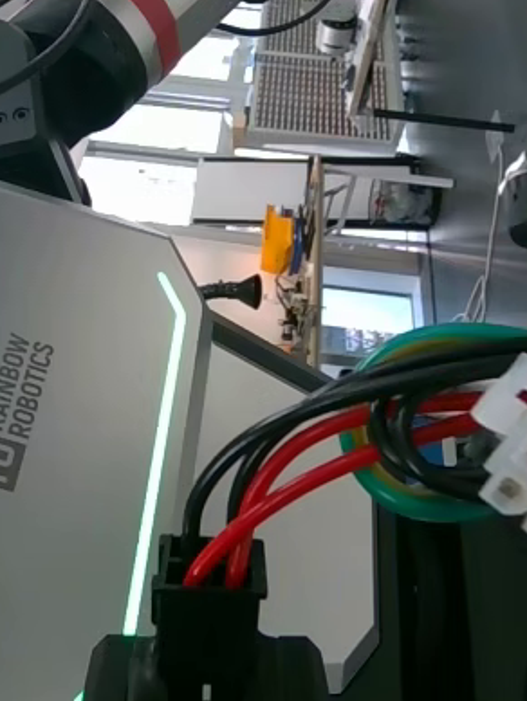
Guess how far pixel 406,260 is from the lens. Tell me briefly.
Along the camera's viewing axis, pixel 406,260 is 157.6 in out.

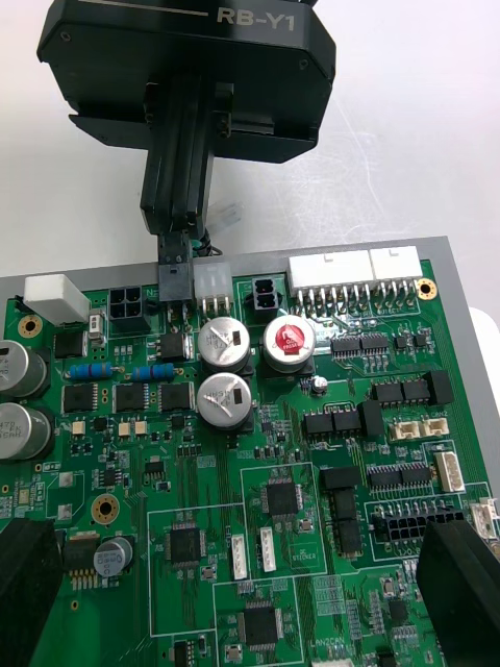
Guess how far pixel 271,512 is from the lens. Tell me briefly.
Along the camera's viewing axis, pixel 271,512 is 5.3 in out.

